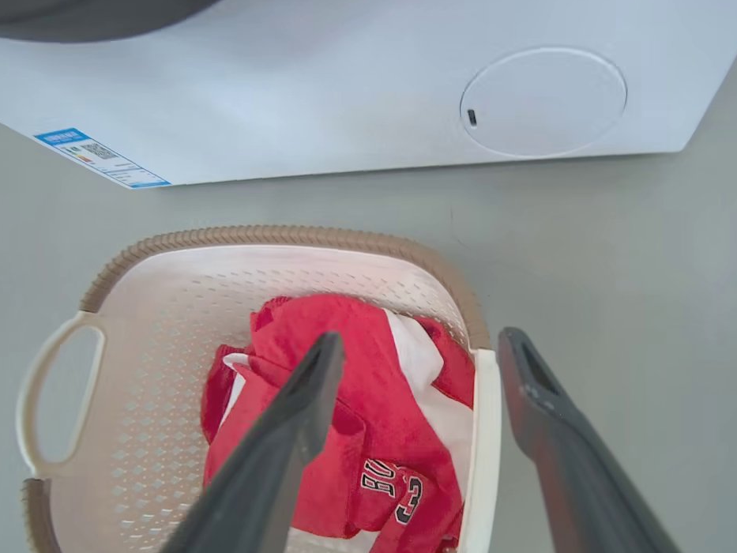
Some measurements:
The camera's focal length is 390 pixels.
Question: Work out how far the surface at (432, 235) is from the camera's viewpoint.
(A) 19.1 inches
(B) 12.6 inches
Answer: B

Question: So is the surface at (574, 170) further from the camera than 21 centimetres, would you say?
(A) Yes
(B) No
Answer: A

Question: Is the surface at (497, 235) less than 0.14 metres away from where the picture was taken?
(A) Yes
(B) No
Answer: B

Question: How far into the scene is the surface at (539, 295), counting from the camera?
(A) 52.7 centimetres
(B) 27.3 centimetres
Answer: B

